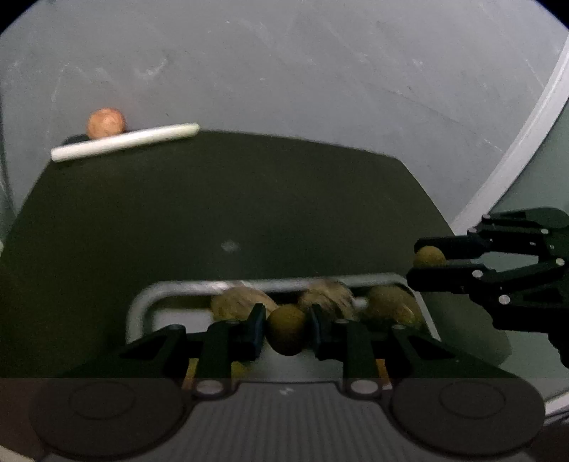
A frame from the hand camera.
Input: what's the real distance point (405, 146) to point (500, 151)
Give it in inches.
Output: 16.3 inches
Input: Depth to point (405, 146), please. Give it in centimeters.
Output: That's 54.2 centimeters.
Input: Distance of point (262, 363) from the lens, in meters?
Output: 0.204 meters from the camera.
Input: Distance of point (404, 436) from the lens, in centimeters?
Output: I'd estimate 3.7 centimeters.
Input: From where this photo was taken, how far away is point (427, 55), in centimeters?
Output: The depth is 35.1 centimeters.
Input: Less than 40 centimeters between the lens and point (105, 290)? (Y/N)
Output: Y
